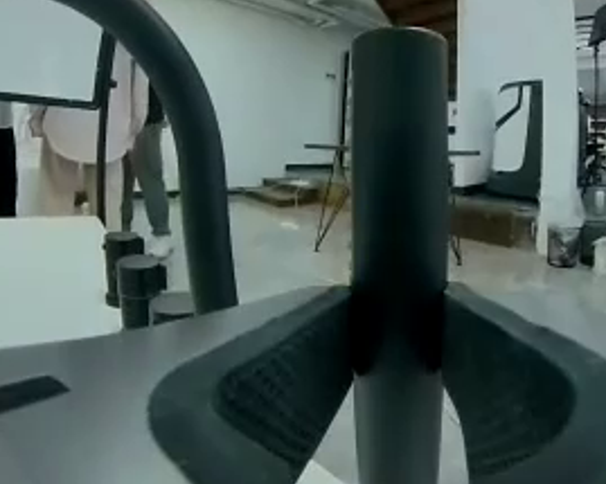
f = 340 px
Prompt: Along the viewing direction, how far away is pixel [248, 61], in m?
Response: 4.176 metres

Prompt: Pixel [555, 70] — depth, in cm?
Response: 169.2 centimetres

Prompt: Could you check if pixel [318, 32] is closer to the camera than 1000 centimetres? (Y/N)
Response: Y

